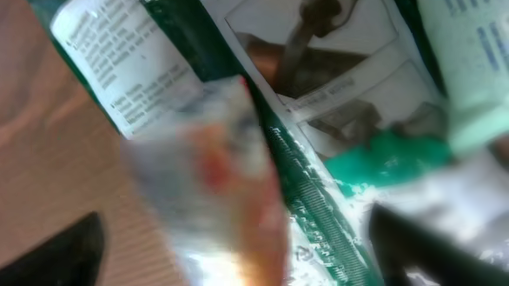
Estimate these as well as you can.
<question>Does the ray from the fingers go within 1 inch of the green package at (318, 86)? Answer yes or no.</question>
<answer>no</answer>
